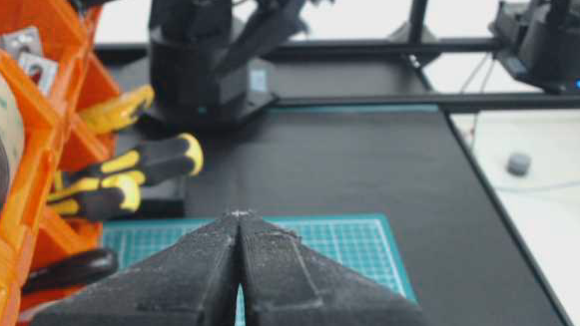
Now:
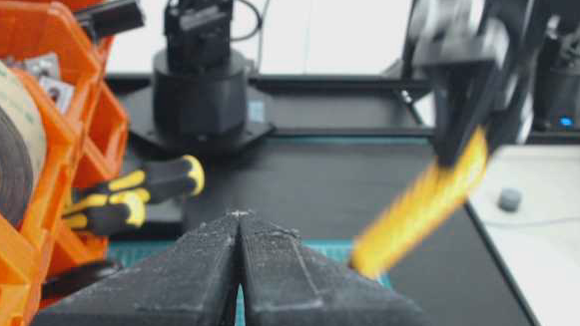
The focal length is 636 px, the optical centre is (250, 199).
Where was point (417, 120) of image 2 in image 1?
[426, 85]
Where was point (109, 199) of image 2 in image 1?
[101, 183]
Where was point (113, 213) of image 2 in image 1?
[105, 198]
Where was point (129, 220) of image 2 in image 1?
[123, 205]
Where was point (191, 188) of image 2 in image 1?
[189, 169]
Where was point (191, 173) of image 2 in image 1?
[188, 153]
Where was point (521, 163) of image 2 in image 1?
[532, 124]
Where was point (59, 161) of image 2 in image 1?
[40, 147]
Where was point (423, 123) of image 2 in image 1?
[432, 89]
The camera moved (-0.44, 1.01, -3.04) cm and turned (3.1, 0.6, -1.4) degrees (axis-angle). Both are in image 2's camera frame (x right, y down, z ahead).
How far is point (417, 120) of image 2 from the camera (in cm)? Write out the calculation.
Same point in image 1: (426, 85)
Lens distortion: small
Without the rotation = (426, 85) rotated by (-3.1, -0.6, 1.4) degrees = (420, 125)
Disparity in y = 125 - 120 = 5 px, too small to triangulate
Depth ≈ 88.5 cm
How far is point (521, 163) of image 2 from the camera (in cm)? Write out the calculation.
Same point in image 1: (532, 124)
Lens distortion: small
Without the rotation = (532, 124) rotated by (-3.1, -0.6, 1.4) degrees = (524, 166)
Disparity in x = 524 - 521 = 3 px, too small to triangulate
Depth ≈ 215.0 cm
